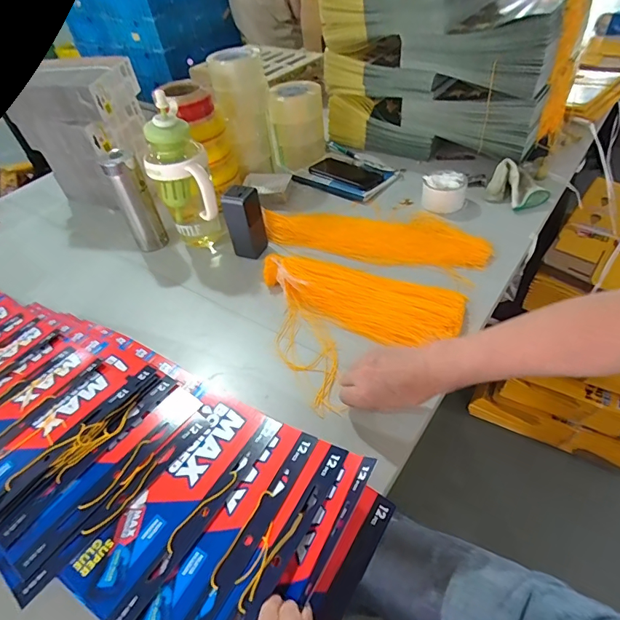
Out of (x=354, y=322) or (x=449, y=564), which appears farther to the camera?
(x=354, y=322)

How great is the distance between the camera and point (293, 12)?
1.803 m

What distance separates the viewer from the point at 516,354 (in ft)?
1.399

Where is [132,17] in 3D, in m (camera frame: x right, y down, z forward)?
(-0.698, -1.154, 1.686)

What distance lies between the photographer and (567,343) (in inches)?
15.61

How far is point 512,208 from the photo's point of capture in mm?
817

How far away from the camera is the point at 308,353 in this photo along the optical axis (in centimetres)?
63.1

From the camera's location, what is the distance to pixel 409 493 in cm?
124.1

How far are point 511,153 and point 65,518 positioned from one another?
95.2cm

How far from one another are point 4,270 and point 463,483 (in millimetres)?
1260

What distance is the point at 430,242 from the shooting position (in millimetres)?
768

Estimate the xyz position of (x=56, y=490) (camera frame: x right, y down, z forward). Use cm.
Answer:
(-26.3, 18.7, 44.3)

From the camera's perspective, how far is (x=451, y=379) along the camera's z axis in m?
0.466

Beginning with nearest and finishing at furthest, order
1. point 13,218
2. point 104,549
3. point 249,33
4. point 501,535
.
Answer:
point 104,549 → point 13,218 → point 501,535 → point 249,33

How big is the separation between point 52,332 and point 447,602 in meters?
0.642

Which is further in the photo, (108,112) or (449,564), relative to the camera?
(108,112)

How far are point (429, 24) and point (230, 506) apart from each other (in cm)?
88.9

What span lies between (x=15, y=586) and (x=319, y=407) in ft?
1.157

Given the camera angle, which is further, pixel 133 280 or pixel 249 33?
pixel 249 33

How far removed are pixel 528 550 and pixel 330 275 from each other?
3.290 ft

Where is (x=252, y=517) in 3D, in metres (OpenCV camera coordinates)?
(-0.054, 0.192, 0.397)

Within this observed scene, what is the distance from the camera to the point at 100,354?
571 millimetres

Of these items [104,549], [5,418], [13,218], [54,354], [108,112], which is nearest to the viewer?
[104,549]
